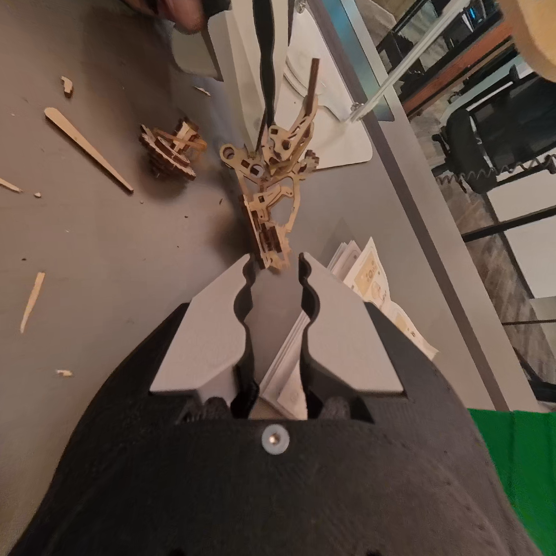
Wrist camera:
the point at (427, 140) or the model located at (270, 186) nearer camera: The model located at (270, 186).
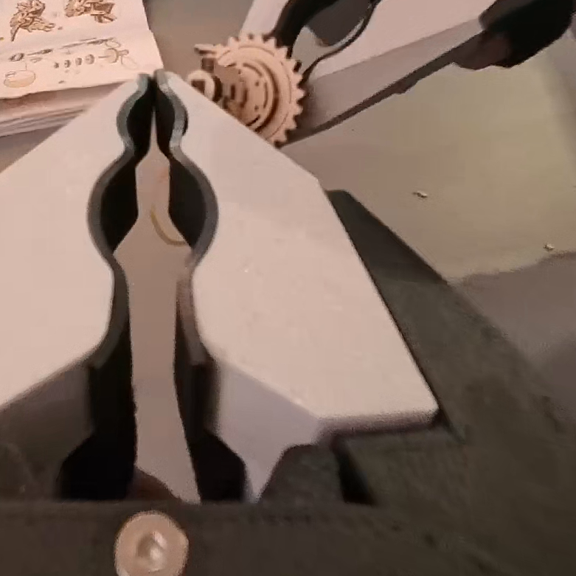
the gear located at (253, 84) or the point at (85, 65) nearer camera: The gear located at (253, 84).
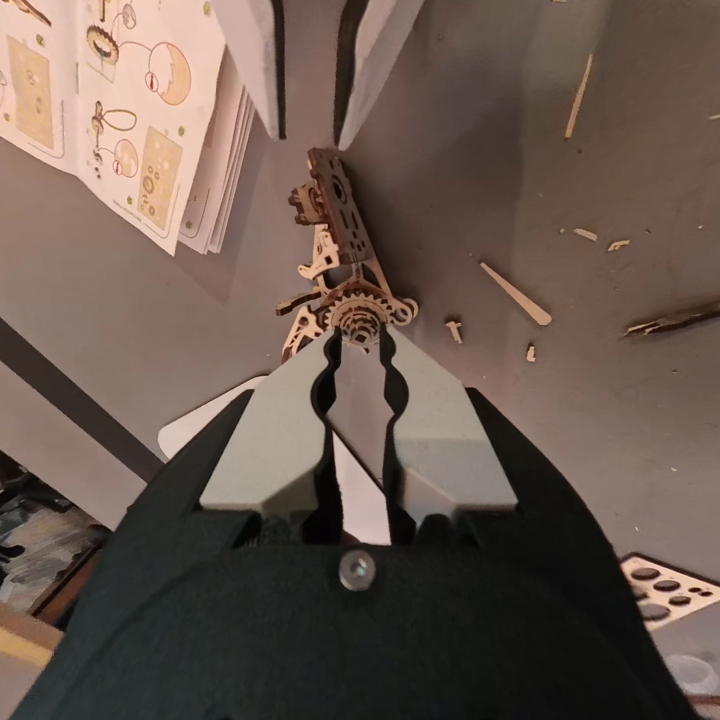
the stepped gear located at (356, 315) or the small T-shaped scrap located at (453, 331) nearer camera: The stepped gear.
